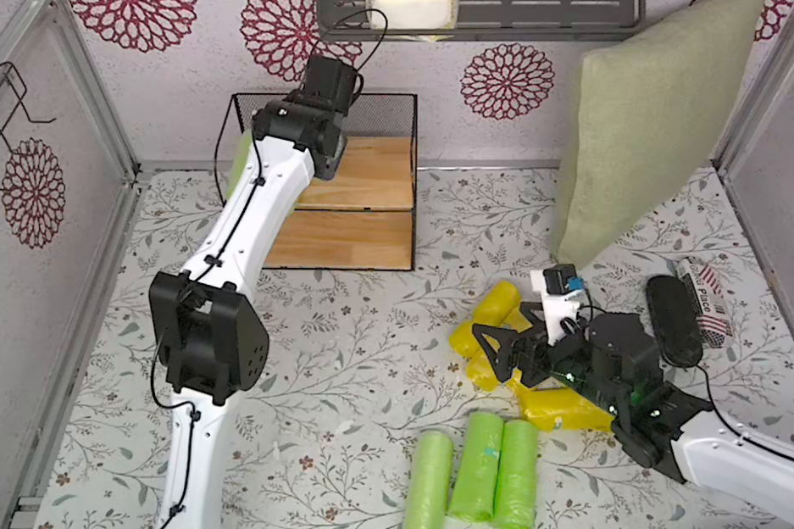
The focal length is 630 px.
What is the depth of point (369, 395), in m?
0.936
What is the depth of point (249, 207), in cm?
62.2
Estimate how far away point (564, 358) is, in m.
0.731
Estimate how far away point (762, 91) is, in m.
1.123
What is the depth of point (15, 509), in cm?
86.0
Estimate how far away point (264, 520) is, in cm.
82.4
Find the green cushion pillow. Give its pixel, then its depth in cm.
(653, 100), 85.9 cm
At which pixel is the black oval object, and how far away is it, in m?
(679, 294), 1.033 m
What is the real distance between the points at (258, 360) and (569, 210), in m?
0.574
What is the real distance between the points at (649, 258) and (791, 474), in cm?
61.7
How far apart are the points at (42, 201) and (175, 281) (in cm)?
54.9
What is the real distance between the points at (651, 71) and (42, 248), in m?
0.944
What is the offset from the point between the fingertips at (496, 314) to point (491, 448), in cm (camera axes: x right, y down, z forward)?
-0.5, 18.0, 0.6
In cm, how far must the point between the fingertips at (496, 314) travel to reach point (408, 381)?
20.0
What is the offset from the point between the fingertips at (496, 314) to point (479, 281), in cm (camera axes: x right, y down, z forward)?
0.7, -2.3, 22.9
